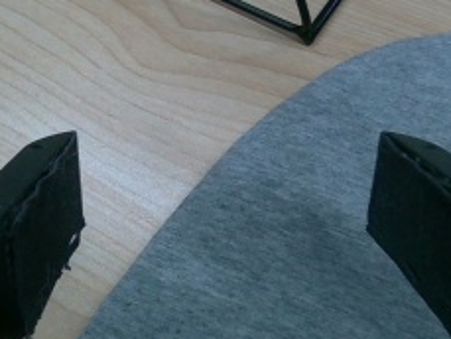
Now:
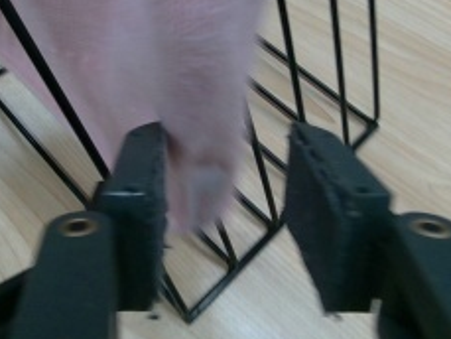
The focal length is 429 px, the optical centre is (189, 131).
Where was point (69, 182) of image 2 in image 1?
out of view
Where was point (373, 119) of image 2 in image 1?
out of view
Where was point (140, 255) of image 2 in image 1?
on the gripper
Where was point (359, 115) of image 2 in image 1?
out of view
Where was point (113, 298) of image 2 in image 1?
on the gripper
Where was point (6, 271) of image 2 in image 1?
[81, 43]
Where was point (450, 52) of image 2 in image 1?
out of view
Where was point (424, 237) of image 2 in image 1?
on the gripper
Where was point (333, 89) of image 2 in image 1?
out of view
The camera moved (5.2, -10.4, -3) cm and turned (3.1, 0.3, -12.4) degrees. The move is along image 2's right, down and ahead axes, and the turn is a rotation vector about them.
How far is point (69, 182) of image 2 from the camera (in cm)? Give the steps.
In image 1: out of view, so can't triangulate
Estimated depth ≈ 23.1 cm
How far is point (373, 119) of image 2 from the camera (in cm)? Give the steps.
In image 1: out of view, so can't triangulate
Estimated depth ≈ 25.9 cm
